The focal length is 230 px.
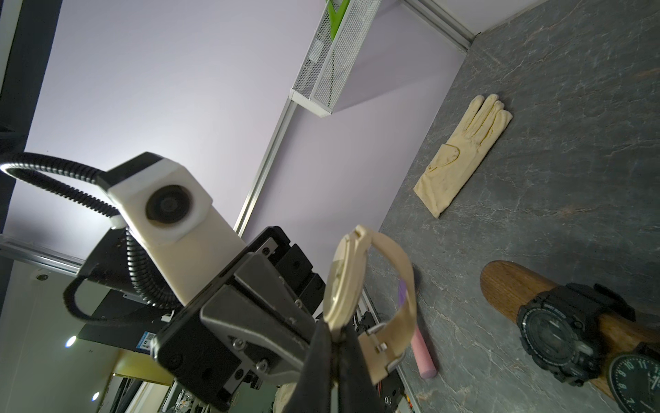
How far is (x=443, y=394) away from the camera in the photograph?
342 mm

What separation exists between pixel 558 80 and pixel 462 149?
0.171 m

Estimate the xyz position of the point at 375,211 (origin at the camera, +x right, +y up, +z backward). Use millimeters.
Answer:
(141, -32, -736)

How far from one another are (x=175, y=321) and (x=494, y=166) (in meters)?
0.485

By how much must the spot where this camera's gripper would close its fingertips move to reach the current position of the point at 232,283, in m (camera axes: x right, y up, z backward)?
(-0.061, 0.004, -0.046)

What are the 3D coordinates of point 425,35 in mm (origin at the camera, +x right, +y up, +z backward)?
(264, 435, -655)

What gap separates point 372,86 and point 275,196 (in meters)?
0.405

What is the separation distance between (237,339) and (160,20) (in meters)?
0.729

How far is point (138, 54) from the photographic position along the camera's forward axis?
1.829ft

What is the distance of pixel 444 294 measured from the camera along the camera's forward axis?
406 mm

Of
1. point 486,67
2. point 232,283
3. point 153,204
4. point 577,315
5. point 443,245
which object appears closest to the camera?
point 153,204

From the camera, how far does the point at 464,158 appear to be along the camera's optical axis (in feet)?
1.566

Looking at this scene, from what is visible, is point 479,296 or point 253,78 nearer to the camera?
point 479,296

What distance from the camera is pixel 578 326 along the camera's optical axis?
0.547 feet

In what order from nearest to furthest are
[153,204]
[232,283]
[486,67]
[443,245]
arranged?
1. [153,204]
2. [232,283]
3. [443,245]
4. [486,67]

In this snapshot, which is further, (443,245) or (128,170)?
(443,245)

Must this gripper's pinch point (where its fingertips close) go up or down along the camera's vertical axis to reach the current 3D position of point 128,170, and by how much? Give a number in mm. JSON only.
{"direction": "up", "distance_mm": 64}

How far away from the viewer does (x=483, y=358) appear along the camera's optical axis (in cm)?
31.1

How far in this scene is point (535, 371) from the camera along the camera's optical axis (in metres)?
0.258

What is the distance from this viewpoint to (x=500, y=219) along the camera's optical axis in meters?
0.364

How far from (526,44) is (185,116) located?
778 millimetres

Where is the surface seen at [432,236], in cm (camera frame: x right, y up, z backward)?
(21.2, -7.1, -48.5)

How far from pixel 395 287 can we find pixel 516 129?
1.220 ft

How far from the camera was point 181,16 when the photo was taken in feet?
1.824

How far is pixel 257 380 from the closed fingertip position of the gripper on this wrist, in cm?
7.6

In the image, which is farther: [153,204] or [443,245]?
[443,245]

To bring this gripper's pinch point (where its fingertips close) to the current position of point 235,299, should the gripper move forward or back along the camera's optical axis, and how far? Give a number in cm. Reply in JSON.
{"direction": "forward", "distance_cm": 3.7}
